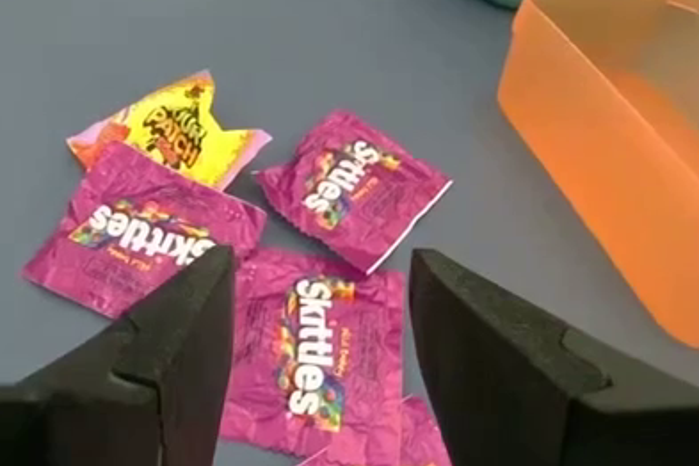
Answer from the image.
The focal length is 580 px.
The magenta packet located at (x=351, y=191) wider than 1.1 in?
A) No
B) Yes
B)
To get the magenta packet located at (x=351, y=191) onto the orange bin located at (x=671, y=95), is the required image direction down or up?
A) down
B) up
B)
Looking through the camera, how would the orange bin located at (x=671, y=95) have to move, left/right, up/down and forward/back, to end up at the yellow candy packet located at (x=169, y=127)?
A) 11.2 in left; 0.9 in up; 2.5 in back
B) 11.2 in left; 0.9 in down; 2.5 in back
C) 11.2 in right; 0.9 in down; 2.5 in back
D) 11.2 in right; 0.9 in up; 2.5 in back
B)
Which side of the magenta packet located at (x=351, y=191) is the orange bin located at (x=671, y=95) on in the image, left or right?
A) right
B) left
A)
